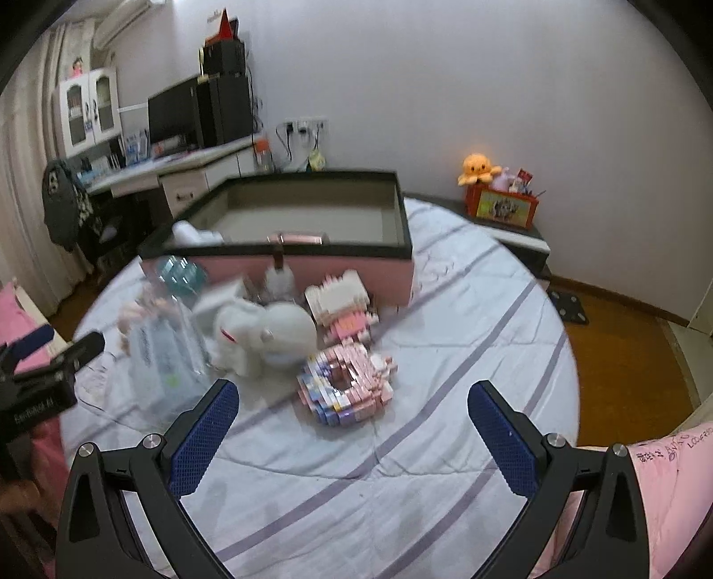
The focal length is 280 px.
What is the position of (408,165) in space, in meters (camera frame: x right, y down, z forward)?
(0.285, -0.697, 1.231)

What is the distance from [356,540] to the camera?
10.2cm

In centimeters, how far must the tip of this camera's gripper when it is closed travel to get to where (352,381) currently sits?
3.3

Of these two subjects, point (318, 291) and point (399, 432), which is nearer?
point (399, 432)

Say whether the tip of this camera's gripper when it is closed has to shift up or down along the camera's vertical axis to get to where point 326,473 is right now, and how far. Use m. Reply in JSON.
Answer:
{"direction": "down", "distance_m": 0.058}

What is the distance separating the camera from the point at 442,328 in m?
0.215

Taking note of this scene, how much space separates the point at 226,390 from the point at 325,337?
0.354 feet

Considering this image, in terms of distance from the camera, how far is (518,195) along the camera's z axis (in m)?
0.975

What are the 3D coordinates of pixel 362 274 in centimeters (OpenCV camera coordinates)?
(0.9, -2.5, 22.0)

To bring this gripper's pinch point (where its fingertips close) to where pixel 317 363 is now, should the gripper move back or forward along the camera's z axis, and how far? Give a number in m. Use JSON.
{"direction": "forward", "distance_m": 0.040}

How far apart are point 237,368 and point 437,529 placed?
0.493ft

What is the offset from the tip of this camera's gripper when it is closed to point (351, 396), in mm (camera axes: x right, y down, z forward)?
(-1, 16, 21)

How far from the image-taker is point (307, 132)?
3.970 feet

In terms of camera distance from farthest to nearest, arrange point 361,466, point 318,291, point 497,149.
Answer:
point 497,149 > point 318,291 > point 361,466

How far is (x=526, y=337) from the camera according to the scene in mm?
203

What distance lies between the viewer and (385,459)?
5.48 inches

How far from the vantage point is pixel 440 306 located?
0.768ft

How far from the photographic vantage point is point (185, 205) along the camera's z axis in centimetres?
104.2

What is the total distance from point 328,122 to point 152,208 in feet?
5.482

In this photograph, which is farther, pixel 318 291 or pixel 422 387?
pixel 318 291

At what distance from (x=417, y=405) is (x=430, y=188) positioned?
134.1 cm

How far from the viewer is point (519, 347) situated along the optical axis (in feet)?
0.642

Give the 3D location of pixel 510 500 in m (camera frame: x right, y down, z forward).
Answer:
(0.092, 0.113, 0.109)

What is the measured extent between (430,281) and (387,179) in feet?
0.667

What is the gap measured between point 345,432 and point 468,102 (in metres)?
1.395

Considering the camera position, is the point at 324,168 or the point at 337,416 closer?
the point at 337,416

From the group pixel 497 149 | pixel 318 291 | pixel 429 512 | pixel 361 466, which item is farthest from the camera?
pixel 497 149
